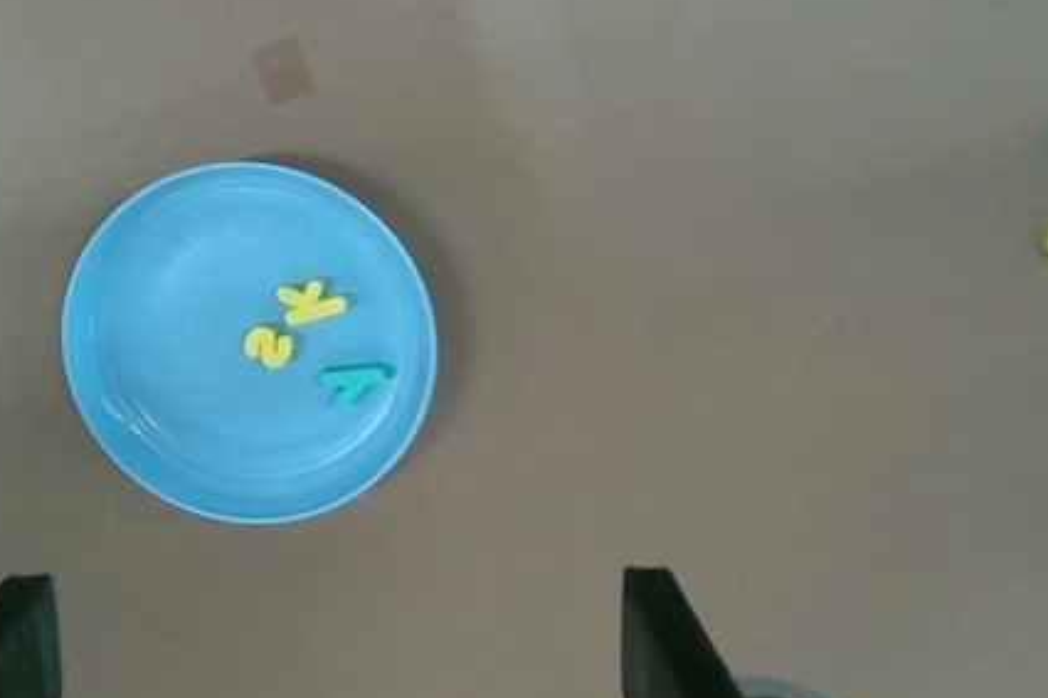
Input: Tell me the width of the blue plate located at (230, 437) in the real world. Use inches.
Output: 7.8 inches
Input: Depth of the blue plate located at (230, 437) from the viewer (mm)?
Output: 531 millimeters
